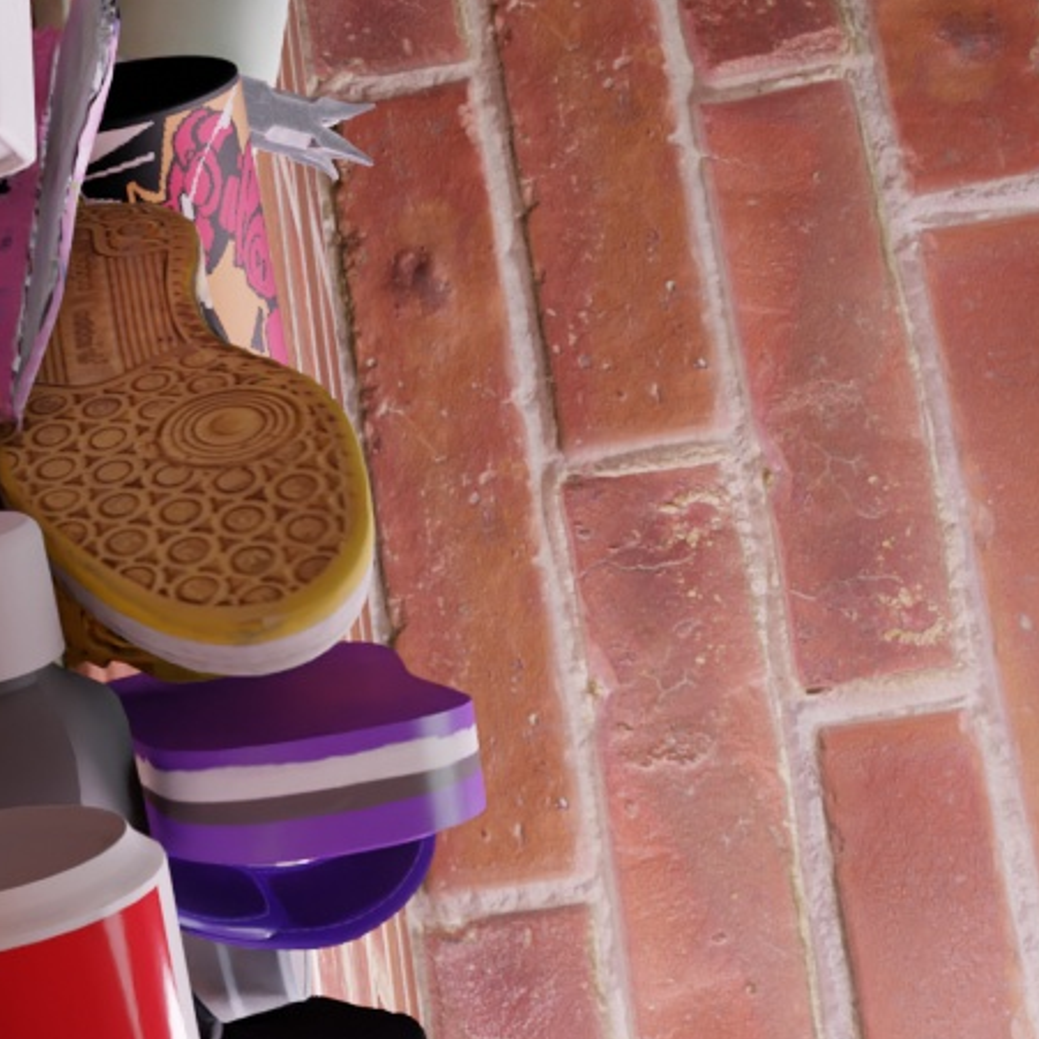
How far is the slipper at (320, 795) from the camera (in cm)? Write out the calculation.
Opposite edges: (143, 795), (485, 795)
Real size across the line of sight ≈ 10.1 cm
Apparent size = 485 − 143 = 342 px
Focal length ≈ 2110 px
Depth = focal length × real size ÷ apparent size = 2110 × 10.1 ÷ 342 = 62.3 cm
